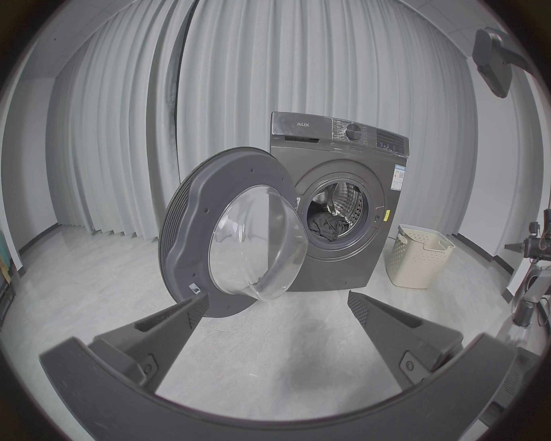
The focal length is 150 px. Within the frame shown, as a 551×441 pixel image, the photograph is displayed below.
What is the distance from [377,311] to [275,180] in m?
0.358

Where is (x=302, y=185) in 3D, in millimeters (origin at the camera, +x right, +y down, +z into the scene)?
(105, -129, 550)

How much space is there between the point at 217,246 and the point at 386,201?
2.226ft

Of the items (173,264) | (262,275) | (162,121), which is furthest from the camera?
(162,121)

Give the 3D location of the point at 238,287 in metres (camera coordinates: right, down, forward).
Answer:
(-0.074, 0.138, 0.286)

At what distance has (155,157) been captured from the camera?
88.6 centimetres

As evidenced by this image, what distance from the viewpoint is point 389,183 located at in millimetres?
529

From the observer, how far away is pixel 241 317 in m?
0.621

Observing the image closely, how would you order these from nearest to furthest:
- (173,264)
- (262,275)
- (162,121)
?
(173,264)
(262,275)
(162,121)

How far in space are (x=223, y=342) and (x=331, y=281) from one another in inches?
23.86

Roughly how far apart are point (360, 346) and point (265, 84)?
1551 mm

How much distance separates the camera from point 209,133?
884 mm

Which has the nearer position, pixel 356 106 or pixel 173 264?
pixel 173 264

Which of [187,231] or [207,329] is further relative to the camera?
[207,329]

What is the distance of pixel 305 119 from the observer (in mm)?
448

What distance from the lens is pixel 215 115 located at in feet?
2.843

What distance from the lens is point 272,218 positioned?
0.327 m

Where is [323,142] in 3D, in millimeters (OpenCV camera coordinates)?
(170, -272, 474)

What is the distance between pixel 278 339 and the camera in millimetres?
529

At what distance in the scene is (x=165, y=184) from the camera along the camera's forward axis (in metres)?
0.999

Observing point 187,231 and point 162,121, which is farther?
point 162,121

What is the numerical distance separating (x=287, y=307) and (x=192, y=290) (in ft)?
1.928

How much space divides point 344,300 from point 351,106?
4.157ft
